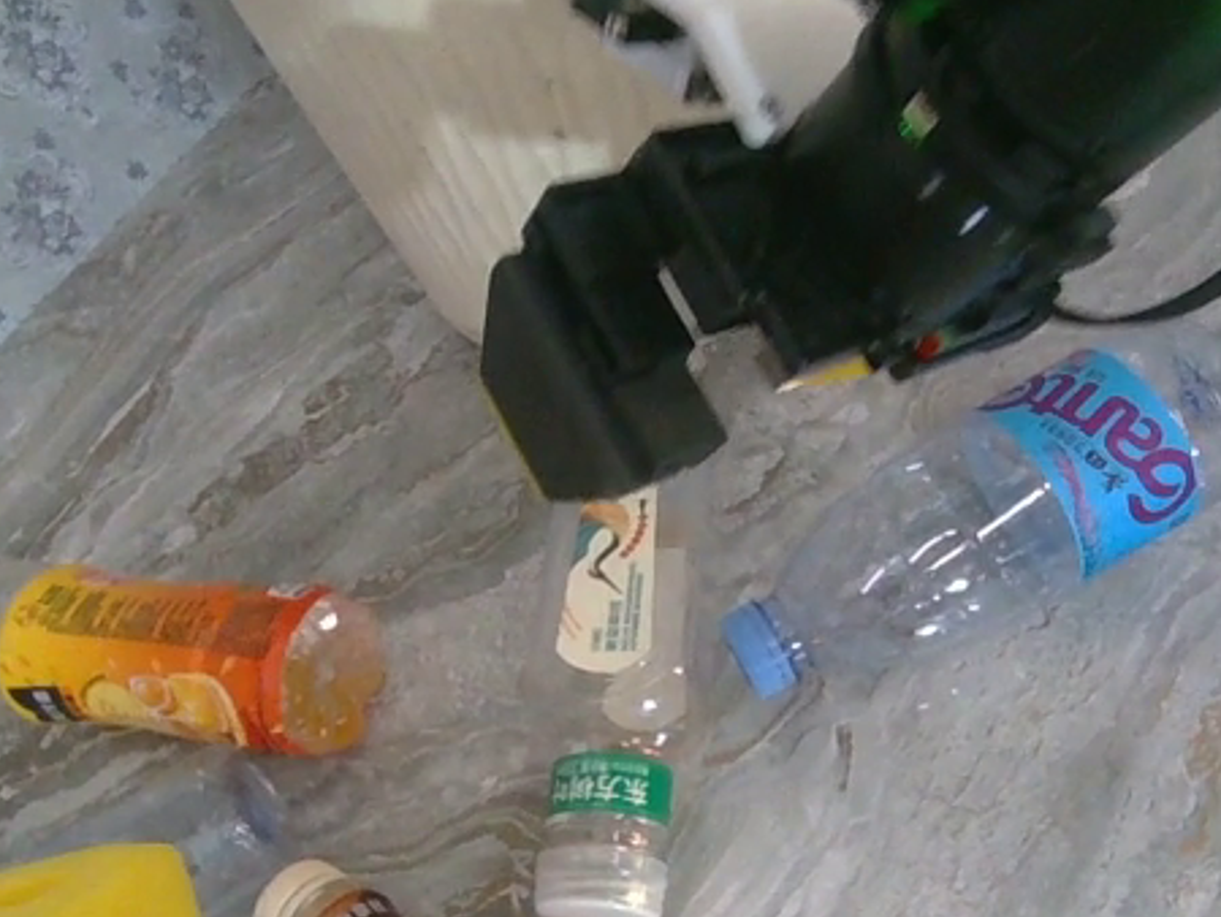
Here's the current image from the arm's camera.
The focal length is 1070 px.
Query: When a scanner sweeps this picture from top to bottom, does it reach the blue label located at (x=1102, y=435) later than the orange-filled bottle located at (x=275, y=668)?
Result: no
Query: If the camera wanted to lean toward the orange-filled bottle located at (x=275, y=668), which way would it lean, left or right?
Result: left
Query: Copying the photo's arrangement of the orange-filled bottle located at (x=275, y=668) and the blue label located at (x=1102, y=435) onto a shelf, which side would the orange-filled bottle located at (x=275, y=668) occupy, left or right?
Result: left
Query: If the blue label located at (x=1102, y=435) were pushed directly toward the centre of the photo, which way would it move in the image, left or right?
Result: left
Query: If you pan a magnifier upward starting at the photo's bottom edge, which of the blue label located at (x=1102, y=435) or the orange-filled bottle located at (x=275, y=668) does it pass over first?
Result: the orange-filled bottle
